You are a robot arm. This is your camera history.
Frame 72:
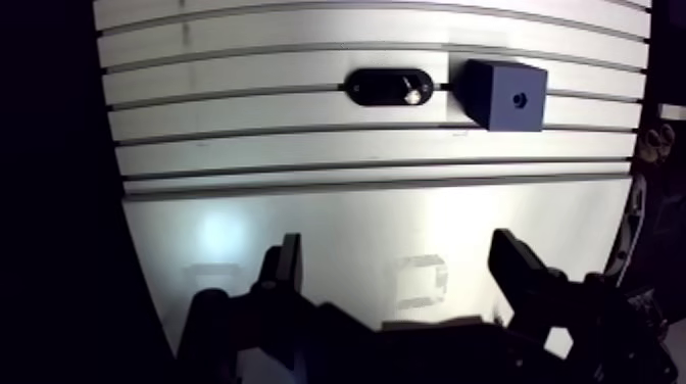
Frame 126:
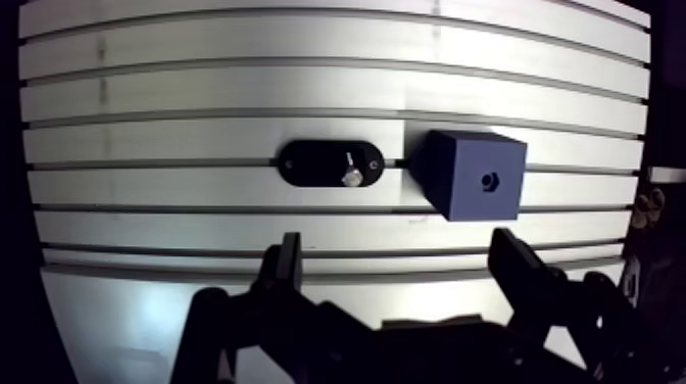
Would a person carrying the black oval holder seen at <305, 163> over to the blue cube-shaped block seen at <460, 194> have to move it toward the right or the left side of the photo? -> right
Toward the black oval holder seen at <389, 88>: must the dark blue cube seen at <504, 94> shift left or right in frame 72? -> left
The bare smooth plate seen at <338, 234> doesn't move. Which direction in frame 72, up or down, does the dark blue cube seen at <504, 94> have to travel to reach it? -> down
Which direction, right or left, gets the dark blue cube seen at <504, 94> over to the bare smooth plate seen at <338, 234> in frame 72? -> left
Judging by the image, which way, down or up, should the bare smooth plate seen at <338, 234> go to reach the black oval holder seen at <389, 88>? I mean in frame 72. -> up
